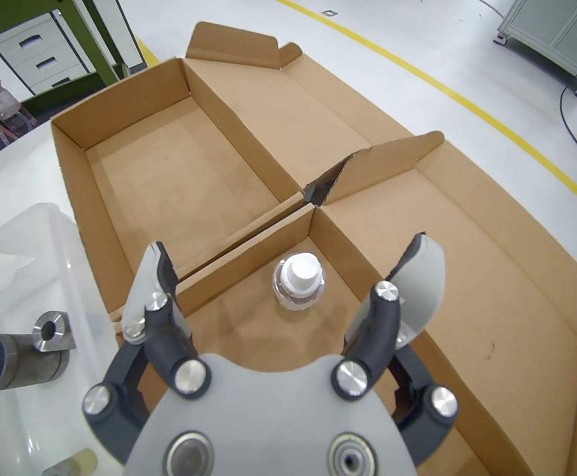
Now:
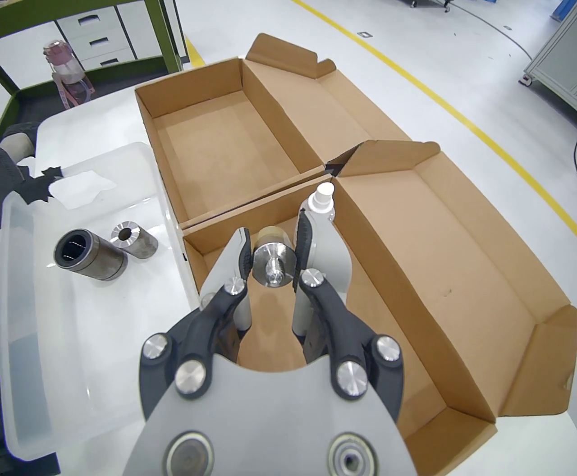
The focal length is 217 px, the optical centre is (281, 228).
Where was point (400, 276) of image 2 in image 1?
[429, 342]
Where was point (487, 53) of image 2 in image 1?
[458, 17]
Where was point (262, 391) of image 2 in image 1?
on the gripper
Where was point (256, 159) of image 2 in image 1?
[217, 186]
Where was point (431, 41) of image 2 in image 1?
[399, 11]
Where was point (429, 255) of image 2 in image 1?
[460, 296]
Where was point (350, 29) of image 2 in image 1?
[313, 8]
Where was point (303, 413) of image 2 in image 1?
on the gripper
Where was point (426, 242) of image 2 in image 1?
[452, 276]
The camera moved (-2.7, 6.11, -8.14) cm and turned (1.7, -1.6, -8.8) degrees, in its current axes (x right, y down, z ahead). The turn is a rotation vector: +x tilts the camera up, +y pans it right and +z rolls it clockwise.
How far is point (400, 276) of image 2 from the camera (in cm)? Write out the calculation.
Same point in image 1: (429, 342)
Lens distortion: too large to triangulate
Depth by eye ≈ 24.3 cm
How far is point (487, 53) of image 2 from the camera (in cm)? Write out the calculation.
Same point in image 1: (458, 17)
Lens distortion: too large to triangulate
Depth by eye ≈ 189.4 cm
